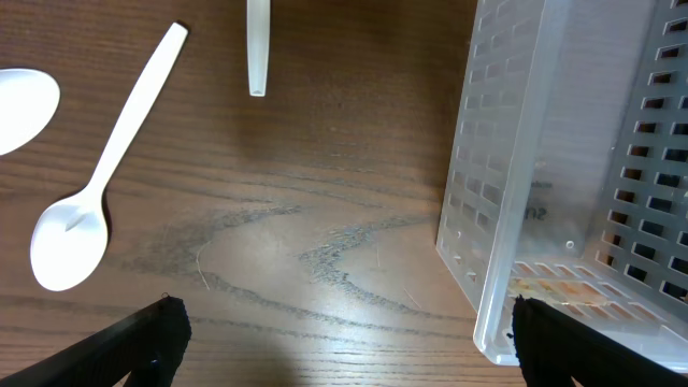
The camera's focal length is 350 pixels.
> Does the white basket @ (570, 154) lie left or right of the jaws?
Right.
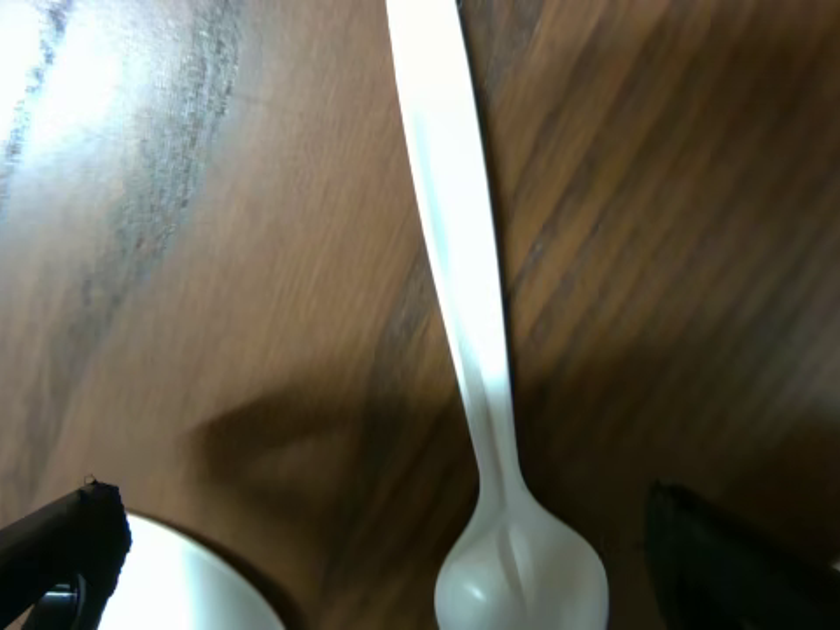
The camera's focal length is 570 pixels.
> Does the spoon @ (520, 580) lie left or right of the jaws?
Right.
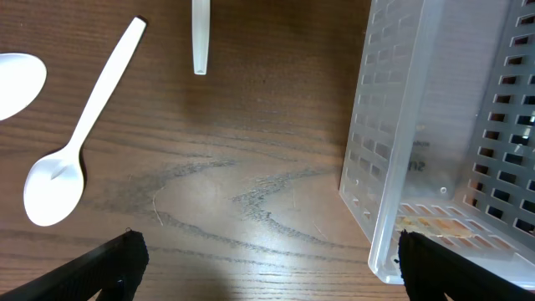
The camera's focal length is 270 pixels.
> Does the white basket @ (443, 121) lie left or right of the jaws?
Right.
